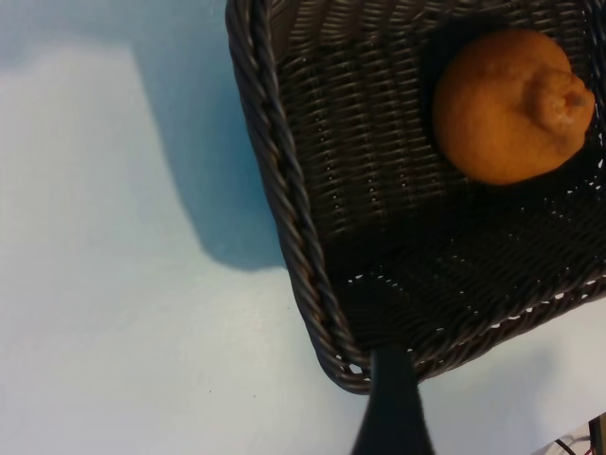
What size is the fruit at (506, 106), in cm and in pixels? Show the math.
Real size ≈ 9.1 cm
Edge pixels: (466, 47), (550, 171)
Apparent size = √((550 − 466)² + (171 − 47)²) = 150 px
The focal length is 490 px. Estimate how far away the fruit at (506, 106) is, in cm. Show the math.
Depth = focal length × real size / apparent size = 490 × 9.1 / 150 = 29.7 cm
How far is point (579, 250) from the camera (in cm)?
30.3
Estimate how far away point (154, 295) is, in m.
0.298
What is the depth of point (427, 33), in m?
0.308
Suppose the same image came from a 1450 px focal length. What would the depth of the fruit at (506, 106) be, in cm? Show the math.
Depth = focal length × real size / apparent size = 1450 × 9.1 / 150 = 88.0 cm
